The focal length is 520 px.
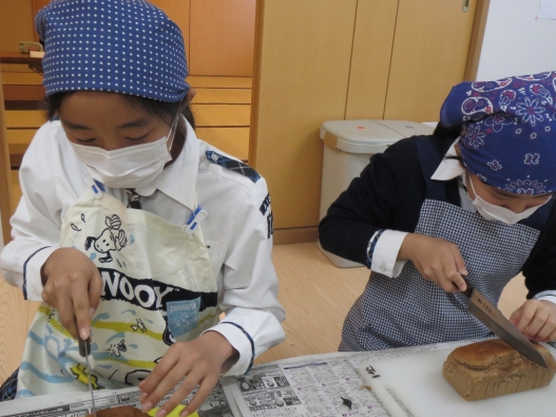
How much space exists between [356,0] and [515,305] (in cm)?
150

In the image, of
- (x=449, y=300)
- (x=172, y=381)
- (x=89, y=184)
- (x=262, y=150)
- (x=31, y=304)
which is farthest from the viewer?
(x=262, y=150)

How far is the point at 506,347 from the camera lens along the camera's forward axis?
85 centimetres

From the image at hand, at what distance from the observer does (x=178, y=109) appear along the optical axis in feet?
2.55

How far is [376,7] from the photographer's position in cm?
240

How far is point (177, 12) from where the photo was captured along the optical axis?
5.96 m

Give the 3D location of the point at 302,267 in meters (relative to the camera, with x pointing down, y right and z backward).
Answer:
(0.28, 0.11, -2.45)

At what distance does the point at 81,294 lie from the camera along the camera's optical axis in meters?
0.67

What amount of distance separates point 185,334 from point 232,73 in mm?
5957

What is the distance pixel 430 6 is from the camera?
2.50 metres

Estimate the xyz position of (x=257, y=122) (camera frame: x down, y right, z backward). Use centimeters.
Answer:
(-39, -9, -241)

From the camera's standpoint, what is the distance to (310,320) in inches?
79.7

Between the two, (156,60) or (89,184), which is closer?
(156,60)

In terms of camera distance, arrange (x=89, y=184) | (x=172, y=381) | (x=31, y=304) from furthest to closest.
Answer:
1. (x=31, y=304)
2. (x=89, y=184)
3. (x=172, y=381)

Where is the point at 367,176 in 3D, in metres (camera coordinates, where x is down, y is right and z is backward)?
(-0.06, 0.18, -1.07)

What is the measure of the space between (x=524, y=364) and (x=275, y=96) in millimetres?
1787

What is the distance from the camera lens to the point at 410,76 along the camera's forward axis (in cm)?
260

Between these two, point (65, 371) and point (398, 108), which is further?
point (398, 108)

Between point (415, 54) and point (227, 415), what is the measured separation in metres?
2.23

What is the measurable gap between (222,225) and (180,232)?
0.07 m

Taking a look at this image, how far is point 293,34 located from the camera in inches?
91.3

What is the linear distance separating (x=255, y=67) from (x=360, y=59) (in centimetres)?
50

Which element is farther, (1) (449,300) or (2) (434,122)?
(2) (434,122)
